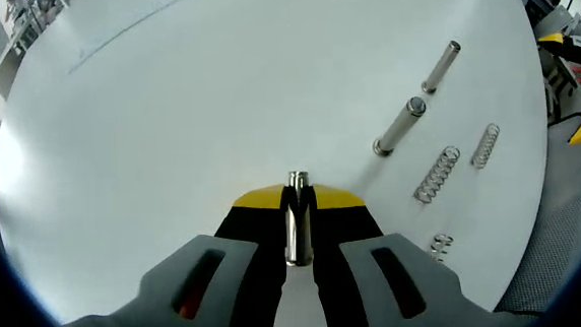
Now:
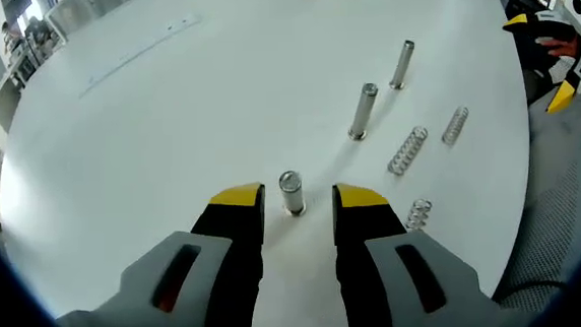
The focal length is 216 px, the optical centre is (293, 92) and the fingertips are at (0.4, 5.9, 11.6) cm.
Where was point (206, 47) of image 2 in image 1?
[212, 18]
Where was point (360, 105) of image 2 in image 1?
[397, 120]
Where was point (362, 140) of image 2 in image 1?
[388, 157]
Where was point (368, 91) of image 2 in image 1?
[413, 109]
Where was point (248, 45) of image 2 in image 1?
[260, 19]
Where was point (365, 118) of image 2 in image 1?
[399, 135]
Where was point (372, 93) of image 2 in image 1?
[417, 113]
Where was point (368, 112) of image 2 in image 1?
[406, 130]
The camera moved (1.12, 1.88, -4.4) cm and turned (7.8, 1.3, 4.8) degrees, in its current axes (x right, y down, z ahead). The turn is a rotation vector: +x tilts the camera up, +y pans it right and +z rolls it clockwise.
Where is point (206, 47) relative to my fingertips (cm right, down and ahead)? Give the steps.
Match in image 1: (212, 18)
Lens distortion: too large to triangulate
Depth by eye ≈ 30.4 cm
Right of the camera ≈ -13.1 cm
Down from the camera ≈ -6.9 cm
Offset = (right, down, depth) − fingertips = (-13.1, -6.9, 30.4) − (0.4, 5.9, 11.6) = (-13.5, -12.8, 18.8) cm
Between the fingers? no
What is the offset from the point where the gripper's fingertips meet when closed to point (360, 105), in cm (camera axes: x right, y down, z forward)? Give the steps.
Match in image 1: (397, 120)
Lens distortion: too large to triangulate
Depth by eye ≈ 15.5 cm
Right of the camera ≈ 5.0 cm
Down from the camera ≈ 0.9 cm
Offset = (right, down, depth) − fingertips = (5.0, 0.9, 15.5) − (0.4, 5.9, 11.6) = (4.6, -5.0, 3.9) cm
Between the fingers? no
